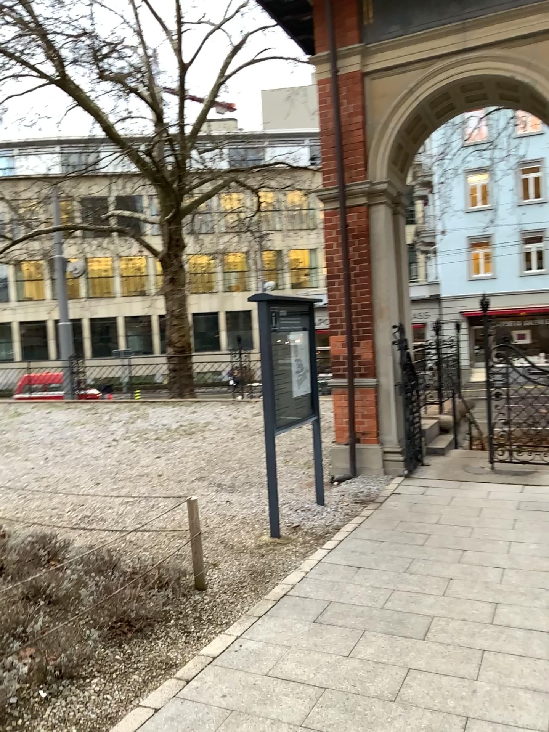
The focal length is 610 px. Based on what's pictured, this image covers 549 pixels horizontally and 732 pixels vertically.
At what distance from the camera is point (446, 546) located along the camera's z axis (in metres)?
4.47

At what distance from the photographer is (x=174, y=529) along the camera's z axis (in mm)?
4770

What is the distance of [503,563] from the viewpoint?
4.07m

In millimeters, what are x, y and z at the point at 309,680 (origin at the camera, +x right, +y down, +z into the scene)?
(158, 1436, 2709)

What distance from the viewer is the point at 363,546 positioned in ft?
14.9

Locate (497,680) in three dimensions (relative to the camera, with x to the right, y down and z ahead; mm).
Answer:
(984, 1416, 2672)

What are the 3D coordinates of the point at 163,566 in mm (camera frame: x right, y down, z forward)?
(-644, 1215, 3553)

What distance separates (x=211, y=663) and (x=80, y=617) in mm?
724

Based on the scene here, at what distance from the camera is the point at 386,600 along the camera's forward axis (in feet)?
11.6

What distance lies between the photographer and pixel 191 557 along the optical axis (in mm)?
3764

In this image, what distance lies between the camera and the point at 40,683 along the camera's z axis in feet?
9.06

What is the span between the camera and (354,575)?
397cm

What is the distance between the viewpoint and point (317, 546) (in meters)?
4.62

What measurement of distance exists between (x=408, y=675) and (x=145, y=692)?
46.2 inches
